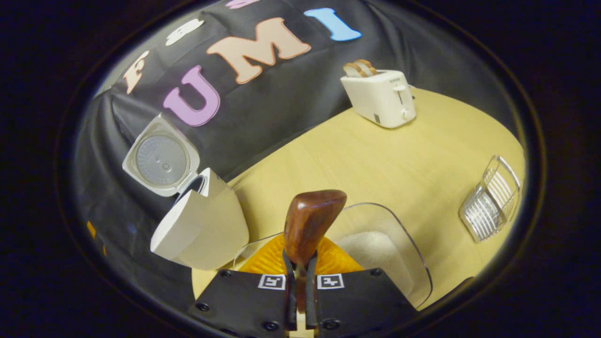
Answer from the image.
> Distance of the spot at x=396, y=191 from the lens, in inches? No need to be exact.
9 in
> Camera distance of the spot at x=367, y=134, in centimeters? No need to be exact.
40 cm
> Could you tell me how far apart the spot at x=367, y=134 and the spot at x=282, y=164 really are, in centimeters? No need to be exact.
30 cm
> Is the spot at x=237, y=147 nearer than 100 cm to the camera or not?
yes
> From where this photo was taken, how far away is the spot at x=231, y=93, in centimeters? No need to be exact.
53 cm
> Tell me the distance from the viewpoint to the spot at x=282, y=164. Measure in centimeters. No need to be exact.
52 cm
